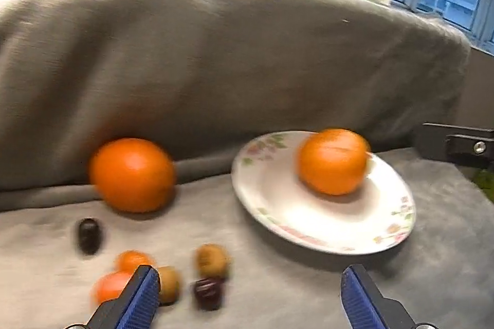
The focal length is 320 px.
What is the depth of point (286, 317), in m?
0.213
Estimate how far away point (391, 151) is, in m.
0.417
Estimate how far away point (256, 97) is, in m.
0.295
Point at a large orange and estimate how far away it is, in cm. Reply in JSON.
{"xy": [132, 176], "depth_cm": 24.1}
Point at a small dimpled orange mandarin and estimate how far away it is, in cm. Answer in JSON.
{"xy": [129, 259], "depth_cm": 21.2}
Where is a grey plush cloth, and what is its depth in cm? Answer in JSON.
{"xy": [6, 78], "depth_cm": 17.2}
